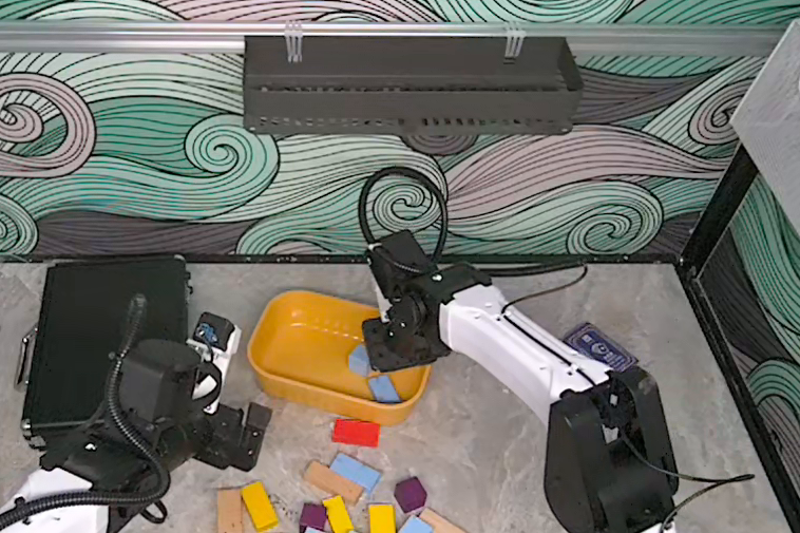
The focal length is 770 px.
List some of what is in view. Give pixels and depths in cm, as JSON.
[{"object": "blue long block", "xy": [356, 470], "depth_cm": 98.3}, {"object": "yellow block", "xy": [256, 496], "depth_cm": 96.0}, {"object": "purple cube", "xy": [410, 494], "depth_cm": 95.1}, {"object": "natural wood block", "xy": [320, 474], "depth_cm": 98.2}, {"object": "natural wood block", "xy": [231, 507], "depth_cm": 93.4}, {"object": "yellow long block", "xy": [382, 525], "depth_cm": 93.3}]
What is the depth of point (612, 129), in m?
1.10
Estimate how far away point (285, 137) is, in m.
1.11
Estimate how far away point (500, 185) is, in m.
1.19
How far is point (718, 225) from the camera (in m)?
1.20
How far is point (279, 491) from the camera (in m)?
0.98
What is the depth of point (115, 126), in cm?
109.3
